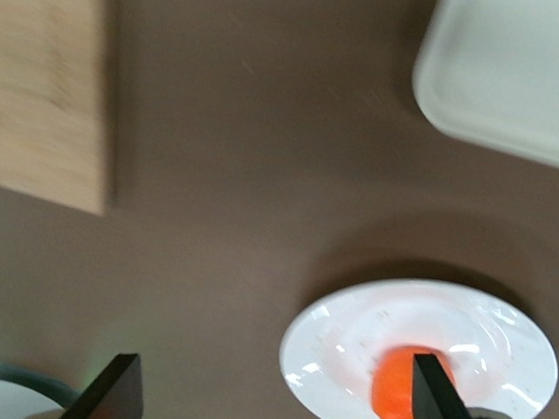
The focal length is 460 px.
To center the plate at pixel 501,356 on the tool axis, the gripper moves 18cm right and 10cm down.
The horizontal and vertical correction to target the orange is 8cm right and 11cm down.
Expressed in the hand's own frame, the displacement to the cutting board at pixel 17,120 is 19cm left, 10cm up and 16cm forward.
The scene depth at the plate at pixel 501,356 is 39cm.
